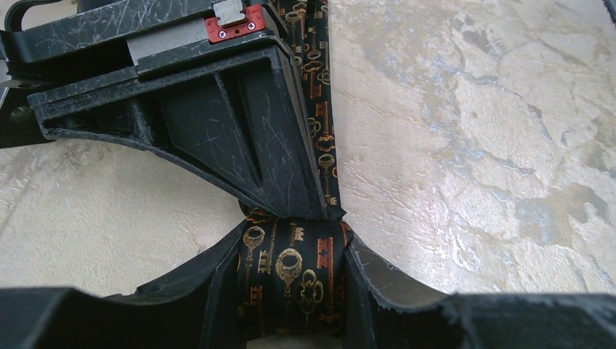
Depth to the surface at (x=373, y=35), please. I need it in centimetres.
21.5

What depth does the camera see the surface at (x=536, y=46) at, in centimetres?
20.7

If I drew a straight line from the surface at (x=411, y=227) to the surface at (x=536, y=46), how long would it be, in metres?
0.160

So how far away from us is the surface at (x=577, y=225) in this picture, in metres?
0.153

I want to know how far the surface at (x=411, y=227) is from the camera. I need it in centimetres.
15.5

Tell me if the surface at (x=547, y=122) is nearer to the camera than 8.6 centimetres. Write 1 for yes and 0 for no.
0

